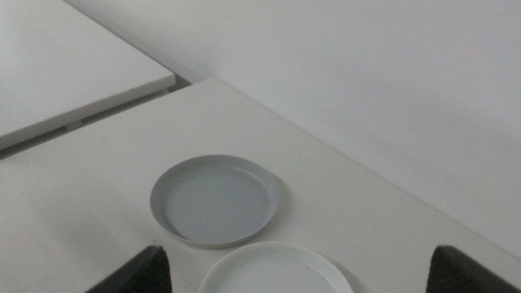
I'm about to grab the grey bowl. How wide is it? Approximately 18.8 cm
